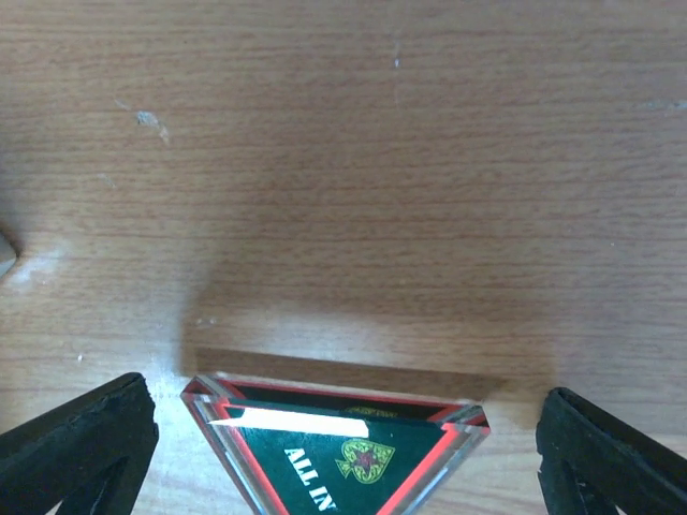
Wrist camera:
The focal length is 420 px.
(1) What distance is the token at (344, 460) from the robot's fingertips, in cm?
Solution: Around 1.7 cm, I'd say.
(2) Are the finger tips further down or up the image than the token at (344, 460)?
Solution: The finger tips are further up in the image.
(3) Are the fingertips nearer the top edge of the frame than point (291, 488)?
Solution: Yes.
